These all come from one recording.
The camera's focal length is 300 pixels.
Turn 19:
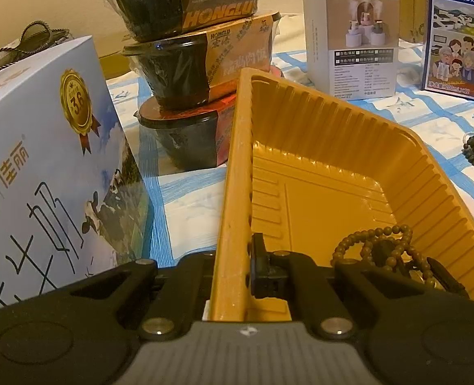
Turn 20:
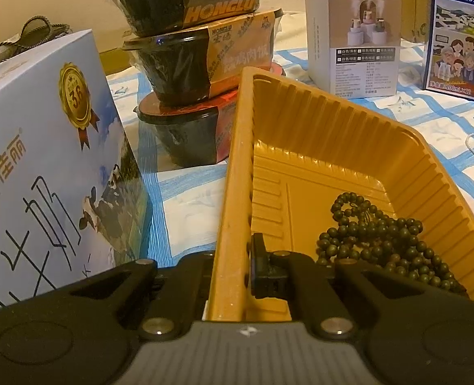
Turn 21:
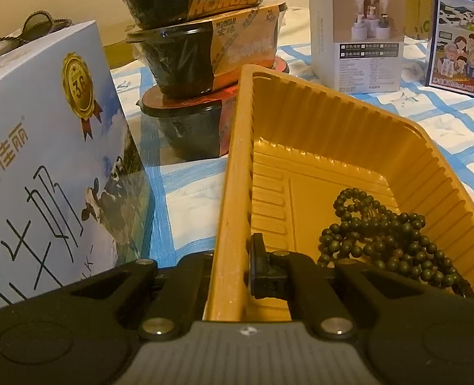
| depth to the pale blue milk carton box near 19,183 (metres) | 0.108 |
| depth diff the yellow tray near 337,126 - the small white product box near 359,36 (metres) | -0.104 |
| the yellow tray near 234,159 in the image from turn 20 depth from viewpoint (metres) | 0.156 |
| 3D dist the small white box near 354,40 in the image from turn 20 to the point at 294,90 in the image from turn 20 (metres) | 0.234 |
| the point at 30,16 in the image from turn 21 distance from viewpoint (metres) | 0.758 |
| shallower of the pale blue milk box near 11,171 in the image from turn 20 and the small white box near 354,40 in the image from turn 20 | pale blue milk box |
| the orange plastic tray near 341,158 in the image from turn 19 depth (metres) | 0.301 |
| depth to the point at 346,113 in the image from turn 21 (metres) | 0.285 |
